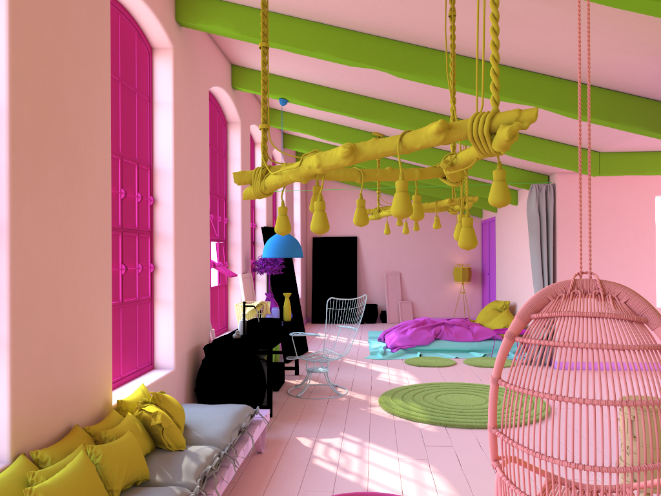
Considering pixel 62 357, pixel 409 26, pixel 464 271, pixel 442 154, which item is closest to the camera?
pixel 62 357

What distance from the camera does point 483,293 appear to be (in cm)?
1445

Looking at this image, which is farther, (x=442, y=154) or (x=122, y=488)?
(x=442, y=154)

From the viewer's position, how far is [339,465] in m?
4.67

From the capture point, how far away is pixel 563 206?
27.9ft

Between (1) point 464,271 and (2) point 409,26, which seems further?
(1) point 464,271

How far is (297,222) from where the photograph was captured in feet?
45.4

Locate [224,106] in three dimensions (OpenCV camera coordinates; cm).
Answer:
(-137, -191, 741)

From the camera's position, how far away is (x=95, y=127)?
3.68m

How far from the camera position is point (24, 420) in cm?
292

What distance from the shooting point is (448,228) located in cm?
1460

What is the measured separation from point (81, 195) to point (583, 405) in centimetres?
569

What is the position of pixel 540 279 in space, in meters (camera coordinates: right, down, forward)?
(3.17, 0.38, 8.62)

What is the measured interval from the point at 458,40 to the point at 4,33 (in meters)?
3.30

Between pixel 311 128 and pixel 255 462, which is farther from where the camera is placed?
pixel 311 128

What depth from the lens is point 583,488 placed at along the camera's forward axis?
294 centimetres

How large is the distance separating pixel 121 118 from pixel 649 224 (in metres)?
7.47

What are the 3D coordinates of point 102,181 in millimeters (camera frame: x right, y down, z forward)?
(-1501, -479, 3766)

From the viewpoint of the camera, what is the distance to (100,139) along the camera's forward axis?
374 centimetres

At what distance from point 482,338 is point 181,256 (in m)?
6.42

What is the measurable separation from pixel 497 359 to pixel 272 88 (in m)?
5.47

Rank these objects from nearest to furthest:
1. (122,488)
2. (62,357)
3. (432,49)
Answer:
(122,488) → (62,357) → (432,49)

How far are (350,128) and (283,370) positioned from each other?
3.95 metres
